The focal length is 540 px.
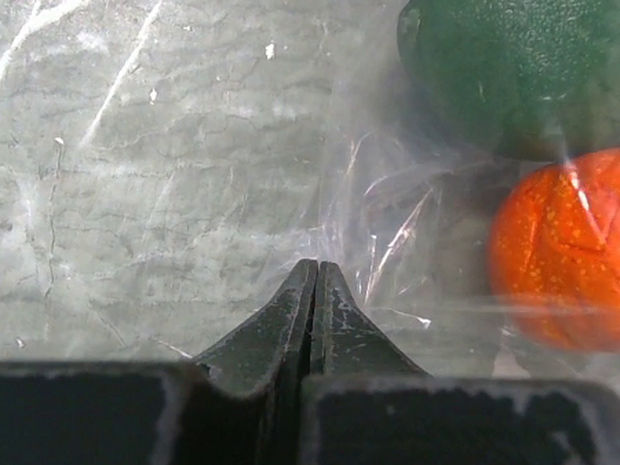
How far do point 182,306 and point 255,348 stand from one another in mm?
83

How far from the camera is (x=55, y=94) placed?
0.521 feet

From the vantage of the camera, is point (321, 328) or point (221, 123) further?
point (221, 123)

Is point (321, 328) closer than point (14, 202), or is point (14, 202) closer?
point (321, 328)

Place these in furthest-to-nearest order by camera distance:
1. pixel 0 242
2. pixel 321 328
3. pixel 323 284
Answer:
pixel 0 242 > pixel 323 284 > pixel 321 328

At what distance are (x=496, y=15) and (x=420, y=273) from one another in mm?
84

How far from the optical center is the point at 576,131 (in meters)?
0.127

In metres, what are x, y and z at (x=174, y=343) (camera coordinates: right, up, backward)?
(-0.041, -0.033, -0.166)

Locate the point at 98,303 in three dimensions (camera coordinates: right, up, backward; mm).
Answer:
(-62, -21, -162)

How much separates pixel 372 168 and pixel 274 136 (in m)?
0.033

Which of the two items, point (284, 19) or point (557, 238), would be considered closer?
point (557, 238)

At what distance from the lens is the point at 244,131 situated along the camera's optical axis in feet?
0.549

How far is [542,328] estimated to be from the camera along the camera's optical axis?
0.142m

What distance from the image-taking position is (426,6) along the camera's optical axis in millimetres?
141

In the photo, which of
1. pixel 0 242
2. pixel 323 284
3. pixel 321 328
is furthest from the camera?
pixel 0 242

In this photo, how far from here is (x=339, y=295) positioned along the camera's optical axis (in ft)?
0.377

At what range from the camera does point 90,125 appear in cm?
16.1

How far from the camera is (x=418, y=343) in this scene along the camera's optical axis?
0.179m

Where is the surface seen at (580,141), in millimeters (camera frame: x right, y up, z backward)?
(66, 22, -127)

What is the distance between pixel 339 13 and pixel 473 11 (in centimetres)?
5.3

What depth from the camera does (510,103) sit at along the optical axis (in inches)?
5.12
